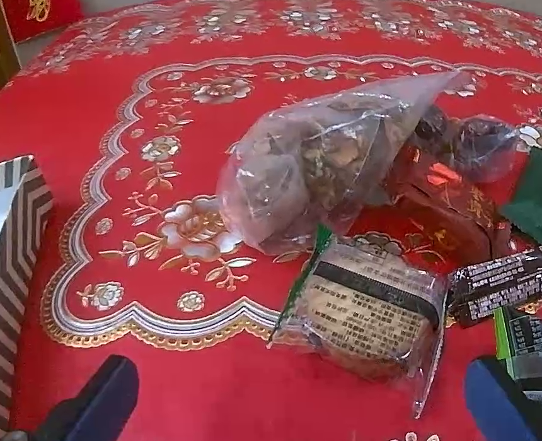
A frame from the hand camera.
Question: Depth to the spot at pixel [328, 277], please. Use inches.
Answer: 5.8 inches

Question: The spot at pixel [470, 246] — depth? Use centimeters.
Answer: 16.0 centimeters

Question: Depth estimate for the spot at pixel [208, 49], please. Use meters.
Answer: 0.363 meters

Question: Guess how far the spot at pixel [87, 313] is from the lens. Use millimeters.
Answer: 164 millimeters

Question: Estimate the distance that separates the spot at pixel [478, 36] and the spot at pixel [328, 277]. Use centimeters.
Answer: 43.1 centimeters

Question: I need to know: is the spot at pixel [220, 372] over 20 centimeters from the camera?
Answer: no

